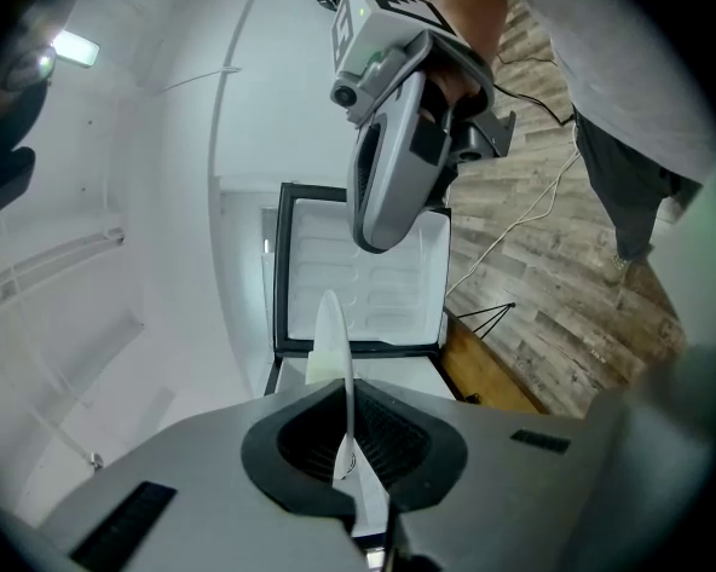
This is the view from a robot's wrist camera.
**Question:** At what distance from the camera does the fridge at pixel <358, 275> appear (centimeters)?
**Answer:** 53.9cm

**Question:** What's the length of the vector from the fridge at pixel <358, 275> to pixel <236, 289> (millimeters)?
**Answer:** 2929mm

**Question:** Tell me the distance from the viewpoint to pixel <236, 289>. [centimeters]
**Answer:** 266.7cm

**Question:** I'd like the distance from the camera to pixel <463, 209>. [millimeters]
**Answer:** 1711mm

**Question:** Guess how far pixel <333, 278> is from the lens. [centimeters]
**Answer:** 52.1cm

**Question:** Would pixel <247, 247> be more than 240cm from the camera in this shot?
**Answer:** yes

